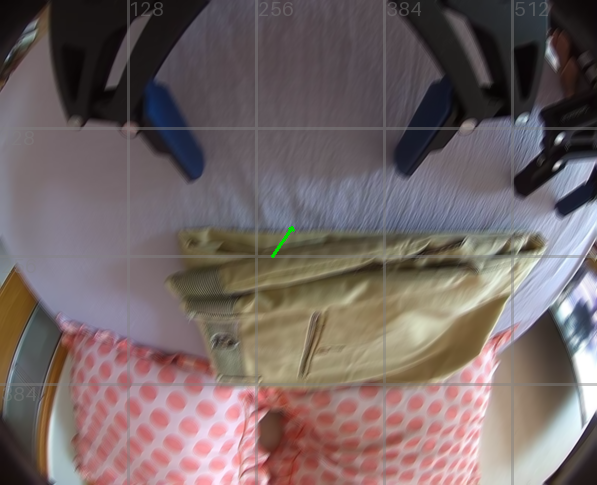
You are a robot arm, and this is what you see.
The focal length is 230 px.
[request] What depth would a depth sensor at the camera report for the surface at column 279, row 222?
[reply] Looks like 5.1 inches.
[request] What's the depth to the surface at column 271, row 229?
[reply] 5.2 inches from the camera.
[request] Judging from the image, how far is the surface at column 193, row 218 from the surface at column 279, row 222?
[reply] roughly 2.0 inches
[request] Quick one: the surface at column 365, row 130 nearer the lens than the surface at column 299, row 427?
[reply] Yes
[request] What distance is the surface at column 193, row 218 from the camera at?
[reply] 4.9 inches from the camera.
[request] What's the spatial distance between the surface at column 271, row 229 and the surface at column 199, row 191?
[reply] 1.8 inches
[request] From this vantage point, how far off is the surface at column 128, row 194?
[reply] Looks like 4.4 inches.
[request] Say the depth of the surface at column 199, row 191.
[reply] Roughly 4.5 inches.
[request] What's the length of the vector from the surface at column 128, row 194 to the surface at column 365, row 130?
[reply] About 5.5 inches.
